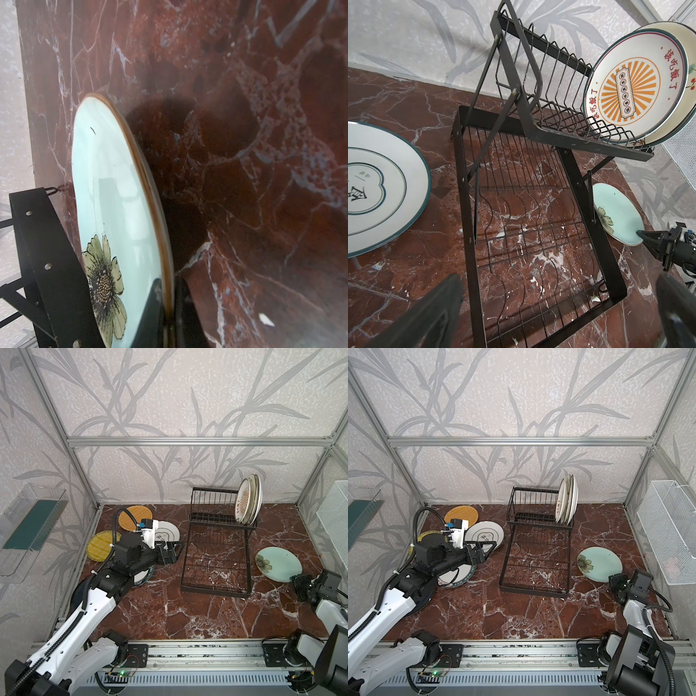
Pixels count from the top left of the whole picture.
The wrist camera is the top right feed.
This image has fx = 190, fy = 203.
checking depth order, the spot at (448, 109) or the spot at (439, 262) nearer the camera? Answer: the spot at (439, 262)
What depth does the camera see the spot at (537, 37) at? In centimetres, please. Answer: ~31.9 cm
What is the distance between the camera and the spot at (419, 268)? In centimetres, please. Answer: ~31.4 cm
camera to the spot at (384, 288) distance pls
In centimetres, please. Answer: ~28.9 cm
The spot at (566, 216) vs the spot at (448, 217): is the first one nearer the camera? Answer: no
